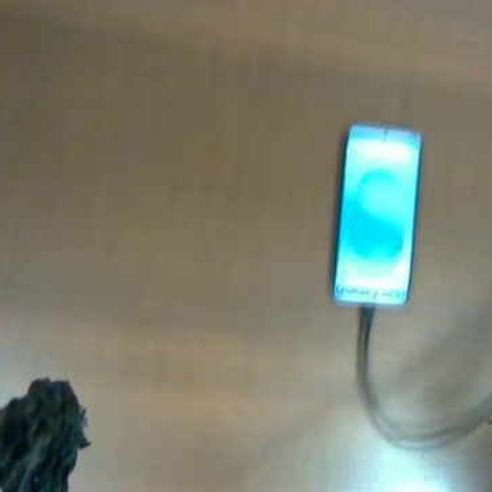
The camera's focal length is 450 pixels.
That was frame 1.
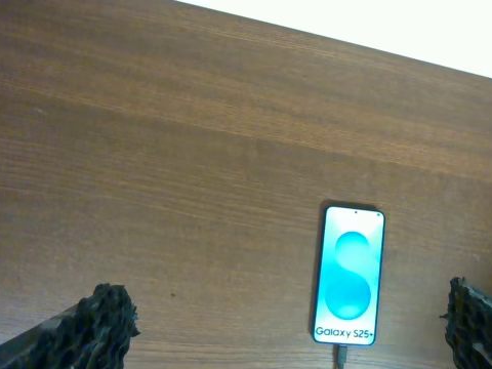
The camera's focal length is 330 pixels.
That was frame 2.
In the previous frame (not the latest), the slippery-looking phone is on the right.
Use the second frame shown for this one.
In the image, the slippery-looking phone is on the right.
